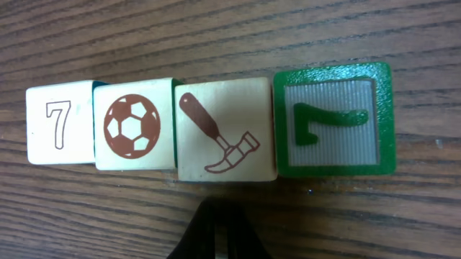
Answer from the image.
Q1. After spinning the image a full circle, would the seven lie left or right of centre?
A1. Left.

Q2. Compared with the spot now at the image centre, does the football slip out of the picture later or earlier when the camera turns left?
A2. Later.

Q3. If arms enter from the left and right edges of the photo and the nearer arm always does the grasp, should the left arm take the football?
A3. Yes.

Q4. Which way should the wrist camera pan, right or left, to push the seven out of the image soonest?
A4. Right.

